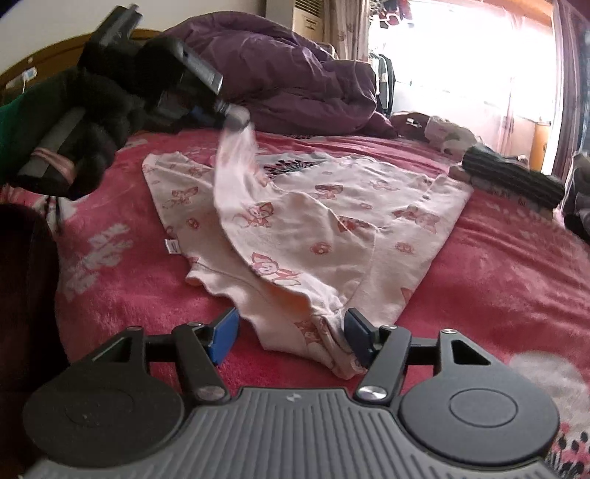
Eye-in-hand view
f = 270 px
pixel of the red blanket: (x=497, y=276)
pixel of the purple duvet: (x=295, y=73)
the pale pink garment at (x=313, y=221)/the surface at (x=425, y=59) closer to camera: the pale pink garment at (x=313, y=221)
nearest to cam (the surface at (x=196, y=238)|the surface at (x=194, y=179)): the surface at (x=196, y=238)
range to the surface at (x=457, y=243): 22.9 cm
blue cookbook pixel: not in the image
